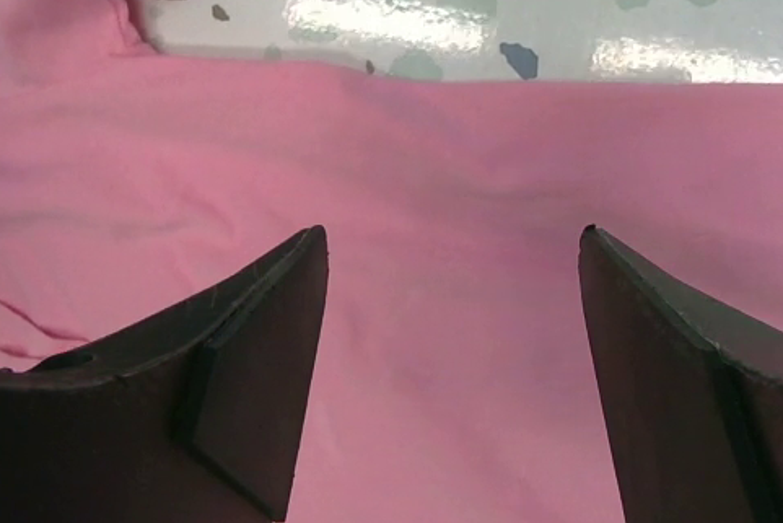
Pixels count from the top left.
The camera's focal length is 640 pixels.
> How should I move, left or right, to get my gripper in line with the pink shirt at (x=106, y=175)?
left
> How far must you still advance to be level with the pink shirt at (x=106, y=175)?
about 3.5 in
